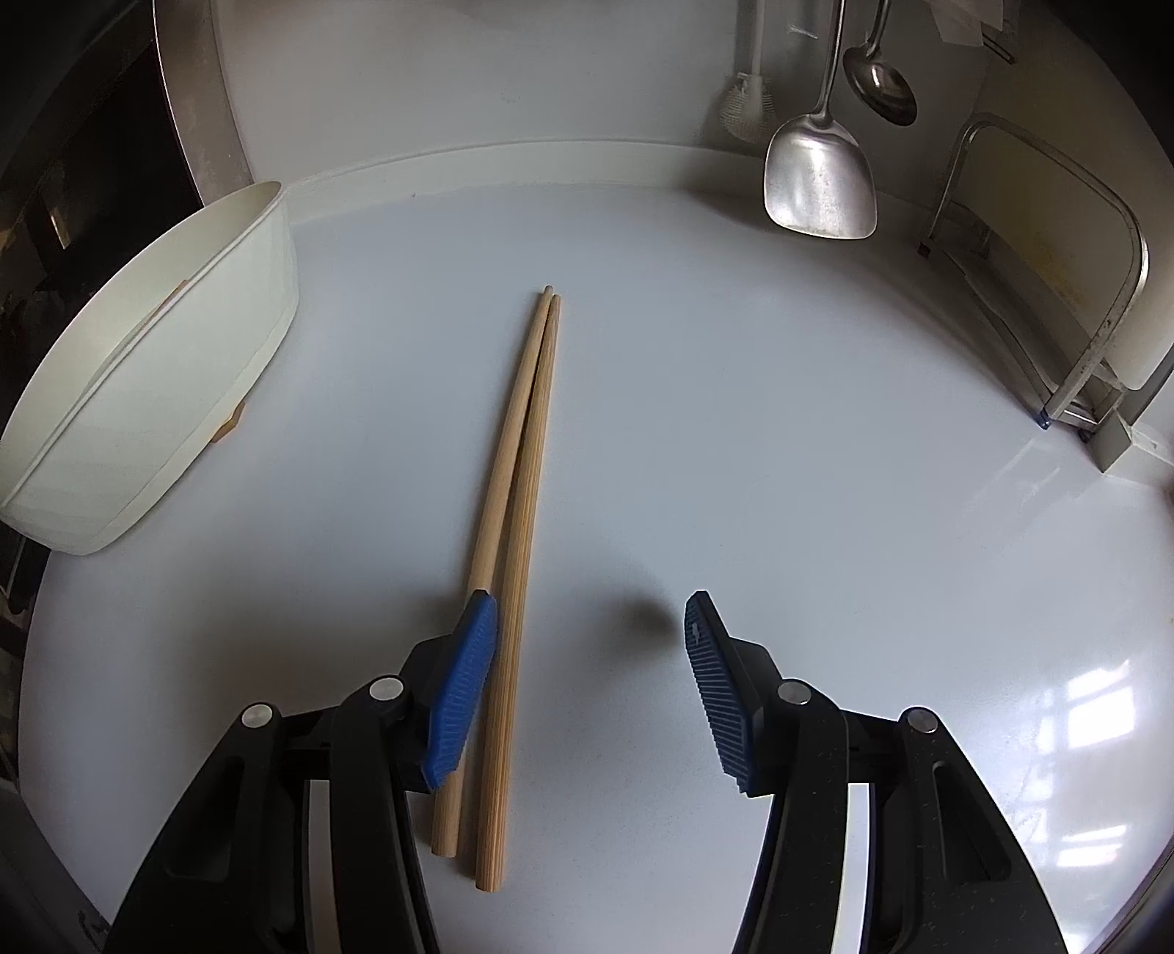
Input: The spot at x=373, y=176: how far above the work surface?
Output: 2.7 cm
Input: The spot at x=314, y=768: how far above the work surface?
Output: 5.1 cm
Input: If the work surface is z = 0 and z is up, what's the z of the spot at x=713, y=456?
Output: 0.0 cm
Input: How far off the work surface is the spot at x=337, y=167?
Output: 4.4 cm
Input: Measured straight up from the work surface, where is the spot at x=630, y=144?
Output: 3.7 cm
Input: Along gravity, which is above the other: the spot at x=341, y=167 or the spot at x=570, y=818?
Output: The spot at x=341, y=167
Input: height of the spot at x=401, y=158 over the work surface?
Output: 3.8 cm
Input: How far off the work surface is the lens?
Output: 12.9 cm
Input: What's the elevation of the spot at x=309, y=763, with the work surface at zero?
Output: 5.1 cm
